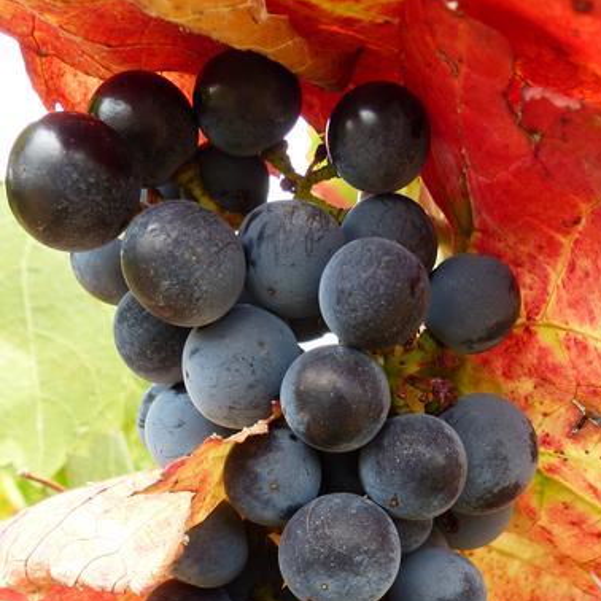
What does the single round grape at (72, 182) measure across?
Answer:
1.8 cm
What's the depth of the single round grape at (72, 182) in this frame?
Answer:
20.2 cm
